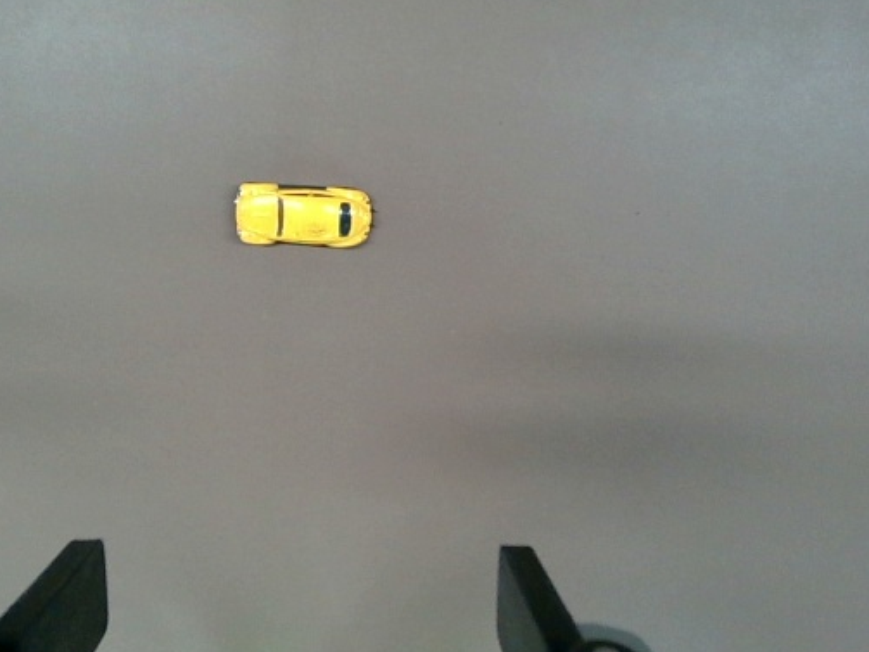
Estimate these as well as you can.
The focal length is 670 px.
**Question:** Roughly how long would you say the yellow beetle car is? No need to be exact.
**Answer:** 105 mm.

**Question:** What distance separates the yellow beetle car from the camera? No need to be exact.
**Answer:** 508 mm.

**Question:** Teleop here, how wide is the yellow beetle car so I can set the jaws? No need to be exact.
**Answer:** 43 mm.

